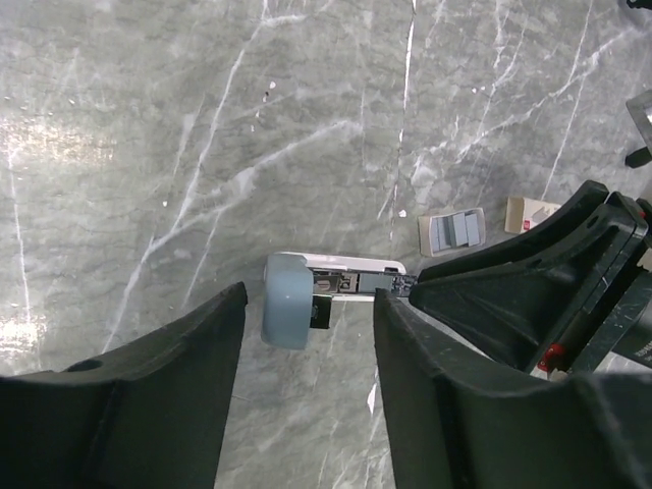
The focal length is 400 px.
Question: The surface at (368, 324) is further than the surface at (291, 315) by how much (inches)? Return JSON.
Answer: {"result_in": 5.7}

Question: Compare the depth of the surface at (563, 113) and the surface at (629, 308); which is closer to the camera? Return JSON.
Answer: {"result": "surface at (629, 308)"}

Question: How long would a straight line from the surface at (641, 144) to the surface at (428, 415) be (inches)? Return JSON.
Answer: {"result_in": 20.9}

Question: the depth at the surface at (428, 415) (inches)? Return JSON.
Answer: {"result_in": 2.7}

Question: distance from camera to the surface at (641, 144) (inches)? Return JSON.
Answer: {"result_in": 17.7}

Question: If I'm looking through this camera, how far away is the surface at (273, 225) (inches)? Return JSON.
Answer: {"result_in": 9.8}

